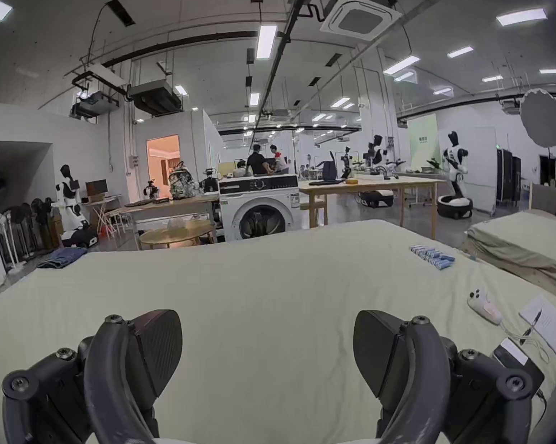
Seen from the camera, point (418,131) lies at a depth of 3.989 metres.
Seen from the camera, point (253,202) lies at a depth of 1.444 metres.
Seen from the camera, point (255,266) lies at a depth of 0.693 metres.
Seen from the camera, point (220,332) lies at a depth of 0.390 metres.
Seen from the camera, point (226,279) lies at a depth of 0.618 metres.
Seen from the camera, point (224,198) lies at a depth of 1.399 metres.
